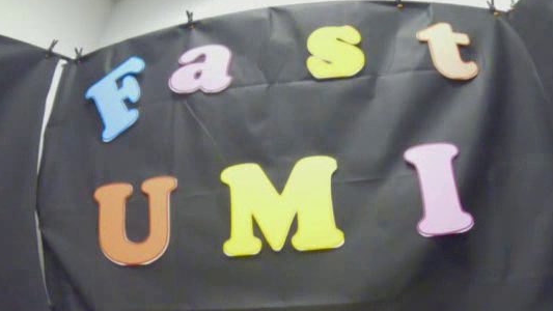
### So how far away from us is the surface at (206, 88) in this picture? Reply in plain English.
The camera is separated from the surface at (206, 88) by 107.7 centimetres.

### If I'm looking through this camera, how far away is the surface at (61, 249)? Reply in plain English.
The surface at (61, 249) appears at a camera distance of 91.7 centimetres.

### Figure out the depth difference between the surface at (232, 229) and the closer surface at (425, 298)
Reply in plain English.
The surface at (232, 229) is more remote from the camera than the surface at (425, 298) by 17.2 centimetres.

